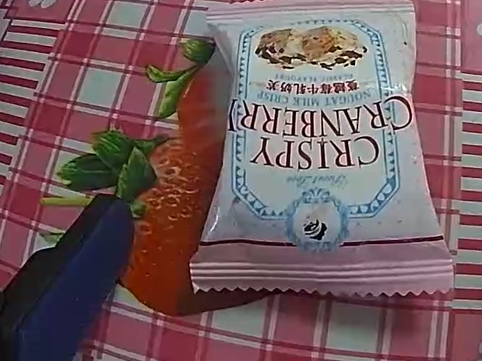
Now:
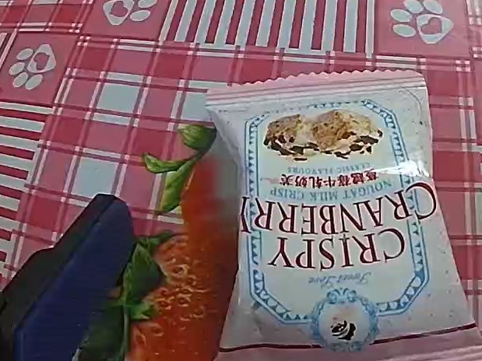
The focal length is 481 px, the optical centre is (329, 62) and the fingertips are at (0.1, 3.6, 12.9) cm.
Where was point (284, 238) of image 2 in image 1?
[266, 138]
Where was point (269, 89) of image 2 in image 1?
[266, 7]
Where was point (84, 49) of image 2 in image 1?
out of view
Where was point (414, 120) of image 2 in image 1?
[399, 41]
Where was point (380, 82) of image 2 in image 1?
[370, 5]
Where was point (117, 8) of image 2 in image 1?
out of view
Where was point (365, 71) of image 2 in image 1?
out of view
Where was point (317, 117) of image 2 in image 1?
[307, 31]
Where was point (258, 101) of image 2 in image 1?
[254, 16]
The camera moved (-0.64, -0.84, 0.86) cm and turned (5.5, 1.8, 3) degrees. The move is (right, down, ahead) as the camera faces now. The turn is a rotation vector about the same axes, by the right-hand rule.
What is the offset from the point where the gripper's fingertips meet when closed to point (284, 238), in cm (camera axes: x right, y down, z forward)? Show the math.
In image 1: (266, 138)
Lens distortion: too large to triangulate
Depth ≈ 9.0 cm
Right of the camera ≈ -0.9 cm
Down from the camera ≈ 3.5 cm
Offset = (right, down, depth) − fingertips = (-0.9, 3.5, 9.0) − (0.1, 3.6, 12.9) = (-1.0, -0.1, -3.9) cm
Would the fingertips close on that exact spot? maybe
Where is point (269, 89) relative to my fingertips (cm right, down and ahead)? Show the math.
In image 1: (266, 7)
Lens distortion: small
Corrected for the turn = (266, 7) rotated by (-5.5, -1.8, -3) degrees = (249, 57)
Parallax in y = 57 − 89 = -32 px
Pixels from centre = 57 − 62 = -5 px
Depth = (focal length × move down − pixels from centre × move ahead) ÷ parallax = (481 × (-0.84) − (-5) × 0.86) ÷ (-32) = (-404.04 − (-4.3)) ÷ (-32) = -399.74 ÷ (-32) = 12.5 cm
Right of the camera = (x − centre x) × depth ÷ focal length = (269 − 329) × 12.5 ÷ 481 = -1.6 cm
Down from the camera = (y − centre y) × depth ÷ focal length = (89 − 62) × 12.5 ÷ 481 = 0.7 cm
Offset = (right, down, depth) − fingertips = (-1.6, 0.7, 12.5) − (0.1, 3.6, 12.9) = (-1.7, -2.9, -0.4) cm
Would the fingertips close on that exact spot? no
